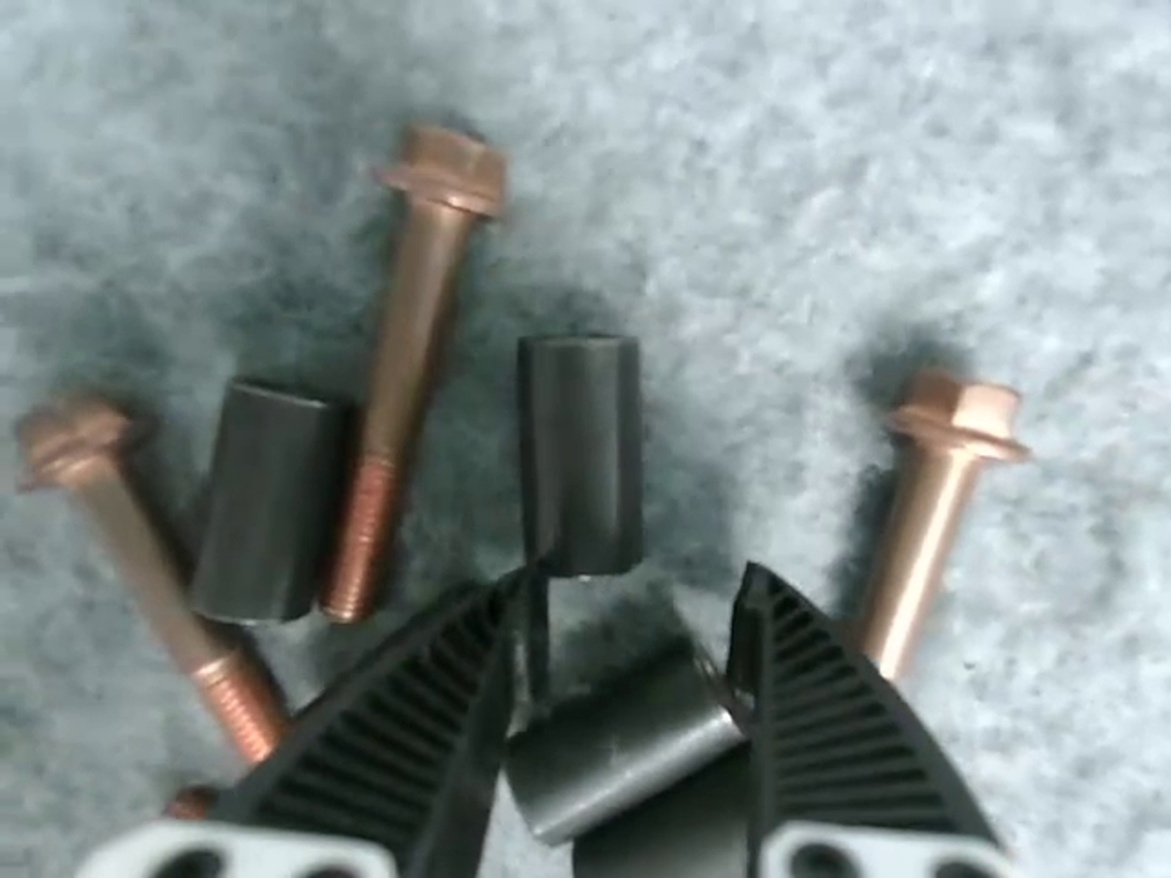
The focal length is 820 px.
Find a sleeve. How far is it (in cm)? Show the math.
Location: (623, 743)
Endpoints: (516, 803), (714, 692)
Span in the image = √((714 − 516)² + (803 − 692)²) = 227 px
Actual span ≈ 3.2 cm
Distance from the camera = focal length × actual span / span in the image = 820 × 3.2 / 227 = 11.6 cm
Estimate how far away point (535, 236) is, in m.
0.121
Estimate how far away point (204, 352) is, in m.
0.126
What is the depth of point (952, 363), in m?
0.120
